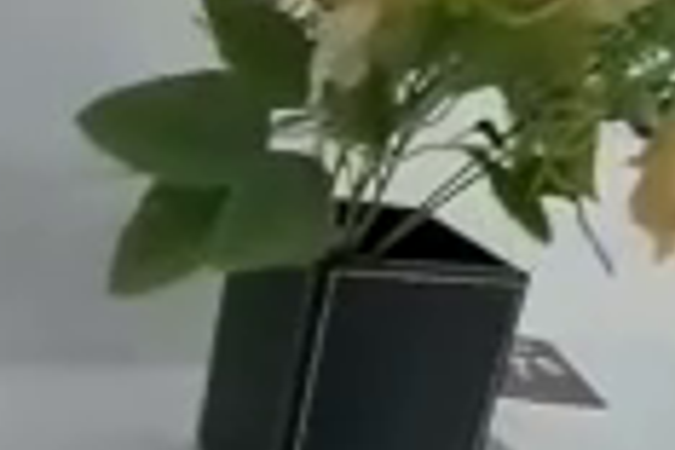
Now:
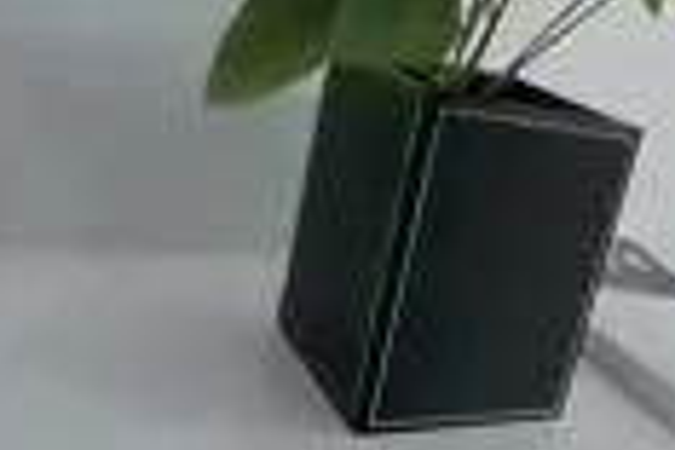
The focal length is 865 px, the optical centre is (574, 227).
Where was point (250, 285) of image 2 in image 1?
[170, 405]
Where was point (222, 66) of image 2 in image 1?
[122, 257]
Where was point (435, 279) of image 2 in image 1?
[332, 420]
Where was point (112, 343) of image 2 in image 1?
out of view
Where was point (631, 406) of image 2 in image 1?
out of view
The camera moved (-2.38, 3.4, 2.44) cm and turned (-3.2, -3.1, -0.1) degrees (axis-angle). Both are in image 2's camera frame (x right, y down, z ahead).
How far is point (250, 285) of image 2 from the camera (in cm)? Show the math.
In image 1: (170, 405)
Lens distortion: too large to triangulate
Depth by eye ~ 37.7 cm
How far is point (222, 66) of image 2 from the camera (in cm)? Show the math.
In image 1: (122, 257)
Lens distortion: too large to triangulate
Depth by eye ~ 19.3 cm
